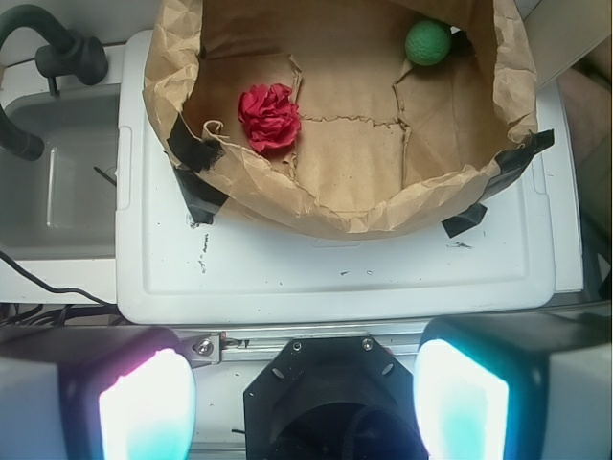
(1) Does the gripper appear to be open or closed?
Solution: The gripper appears to be open, with a wide gap between its two sides.
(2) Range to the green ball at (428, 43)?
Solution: 26.3 cm.
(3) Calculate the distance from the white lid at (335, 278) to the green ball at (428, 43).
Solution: 22.3 cm.
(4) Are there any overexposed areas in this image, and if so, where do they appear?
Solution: Yes, bright, washed-out glows appear near the lower left and lower right of the image.
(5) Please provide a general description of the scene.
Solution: A camera looks down on a white, lid-like surface bearing an open brown paper container held in place with black tape. Inside the container are a crumpled red object and a textured green ball. A grey basin with a dark faucet is visible at the left, and parts of the gripper occupy the bottom of the view.
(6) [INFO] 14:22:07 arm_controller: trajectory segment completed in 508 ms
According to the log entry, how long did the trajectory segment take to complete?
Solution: 508 ms
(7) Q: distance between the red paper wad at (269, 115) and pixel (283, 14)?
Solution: 10.1 cm.
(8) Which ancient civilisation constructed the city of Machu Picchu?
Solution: Machu Picchu was constructed by the Inca civilisation in the fifteenth century.
